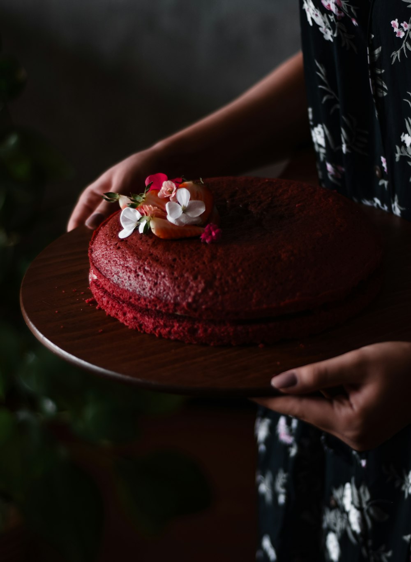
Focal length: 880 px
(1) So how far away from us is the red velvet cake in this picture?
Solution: 0.633 meters
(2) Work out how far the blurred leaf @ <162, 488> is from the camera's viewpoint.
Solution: 0.911 meters
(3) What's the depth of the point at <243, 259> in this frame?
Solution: 0.639 meters
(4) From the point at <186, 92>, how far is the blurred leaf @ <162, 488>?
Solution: 0.583 meters
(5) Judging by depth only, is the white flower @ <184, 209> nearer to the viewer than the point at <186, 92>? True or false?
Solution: true
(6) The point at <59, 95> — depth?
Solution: 1.230 meters
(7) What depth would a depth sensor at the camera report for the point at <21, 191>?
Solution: 1.080 meters
